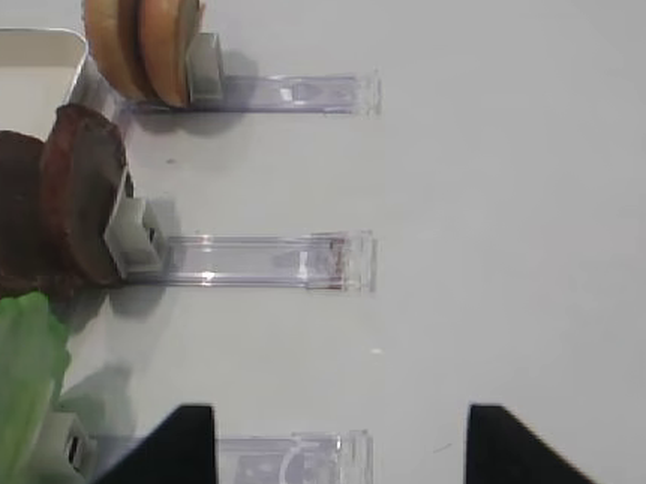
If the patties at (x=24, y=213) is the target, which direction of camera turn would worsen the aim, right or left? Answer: right
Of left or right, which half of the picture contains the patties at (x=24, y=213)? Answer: left
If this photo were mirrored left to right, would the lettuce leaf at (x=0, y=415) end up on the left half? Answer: no
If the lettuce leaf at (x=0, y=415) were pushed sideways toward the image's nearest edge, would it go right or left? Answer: left
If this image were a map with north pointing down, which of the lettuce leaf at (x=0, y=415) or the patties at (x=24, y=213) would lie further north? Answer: the lettuce leaf
